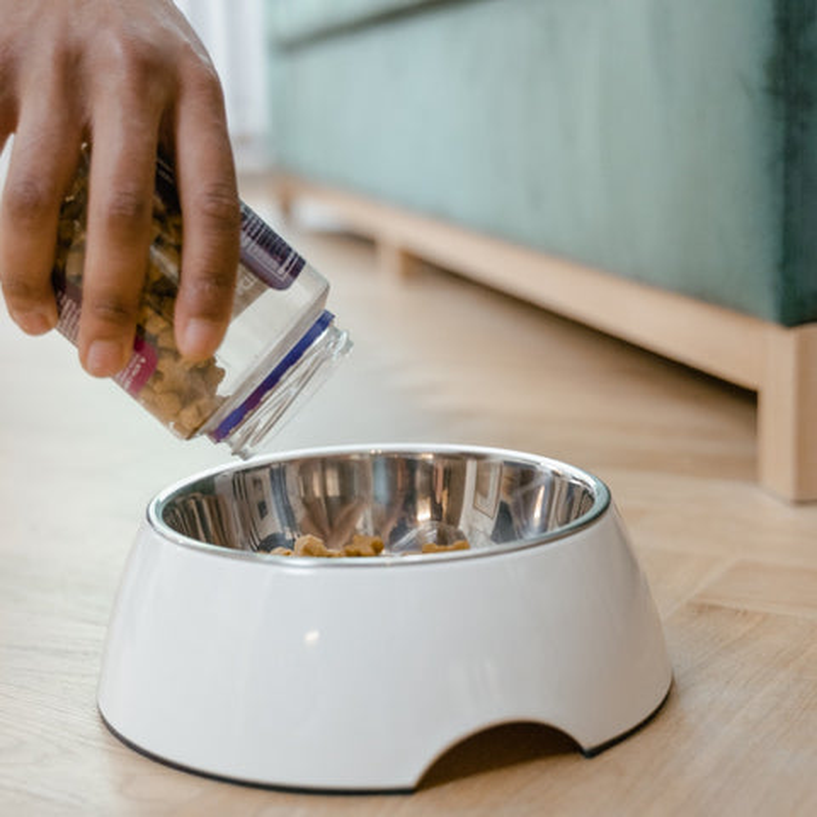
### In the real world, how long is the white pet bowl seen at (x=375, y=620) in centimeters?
16.2

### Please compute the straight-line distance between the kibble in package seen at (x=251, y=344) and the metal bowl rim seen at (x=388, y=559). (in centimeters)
8.4

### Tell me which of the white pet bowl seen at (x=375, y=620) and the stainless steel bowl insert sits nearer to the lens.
white pet bowl

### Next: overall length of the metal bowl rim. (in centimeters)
14.9

